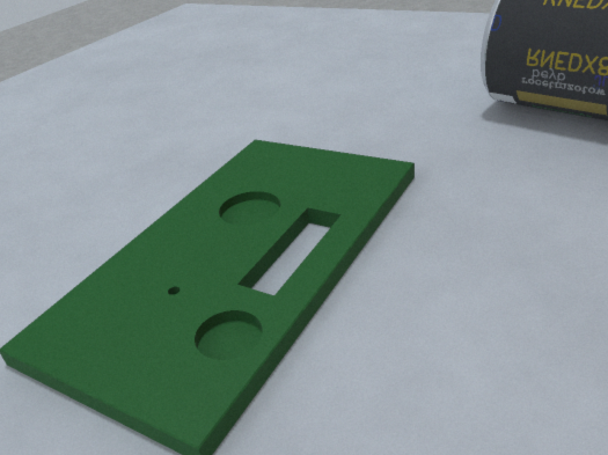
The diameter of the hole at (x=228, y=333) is 25 millimetres.
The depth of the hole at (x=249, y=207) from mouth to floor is 5 millimetres.
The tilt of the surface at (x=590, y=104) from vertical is 33°.
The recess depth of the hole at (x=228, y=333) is 5 millimetres.
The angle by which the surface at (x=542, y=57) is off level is 84°.
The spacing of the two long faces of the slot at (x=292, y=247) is 17 millimetres.
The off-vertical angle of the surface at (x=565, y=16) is 38°.
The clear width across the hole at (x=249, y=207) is 30 millimetres.
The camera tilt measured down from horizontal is 34°.
